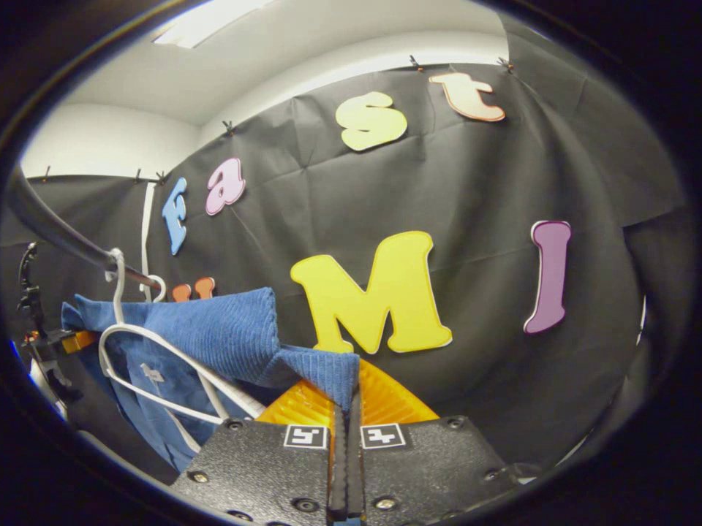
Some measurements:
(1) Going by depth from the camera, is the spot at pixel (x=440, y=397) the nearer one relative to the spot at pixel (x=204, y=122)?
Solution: yes
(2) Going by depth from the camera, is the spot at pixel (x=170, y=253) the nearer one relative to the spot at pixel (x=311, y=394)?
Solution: no
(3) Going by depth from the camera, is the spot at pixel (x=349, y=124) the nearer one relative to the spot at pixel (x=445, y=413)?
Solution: no
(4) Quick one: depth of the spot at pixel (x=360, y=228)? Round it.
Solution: 56 centimeters
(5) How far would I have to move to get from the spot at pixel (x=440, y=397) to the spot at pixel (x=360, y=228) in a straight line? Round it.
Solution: 53 centimeters
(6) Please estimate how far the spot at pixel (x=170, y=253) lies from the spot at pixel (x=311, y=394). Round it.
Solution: 109 centimeters
